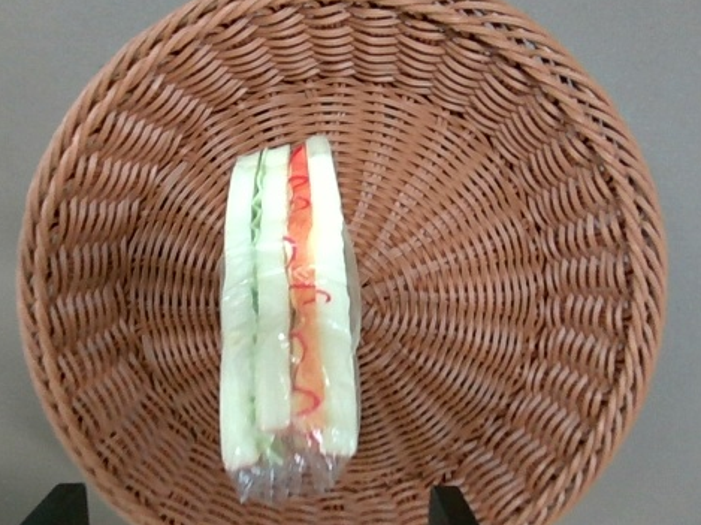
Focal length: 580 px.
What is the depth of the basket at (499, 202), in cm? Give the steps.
True size ~ 29.1 cm
Opposite edges: (42, 403), (640, 154)
Size in the image = sqrt((640 - 42)**2 + (403 - 154)**2) = 648 px
Distance from the camera = focal length * true size / size in the image = 580 * 29.1 / 648 = 26.0 cm
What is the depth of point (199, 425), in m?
0.322
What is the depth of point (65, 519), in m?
0.134
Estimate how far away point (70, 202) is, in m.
0.264
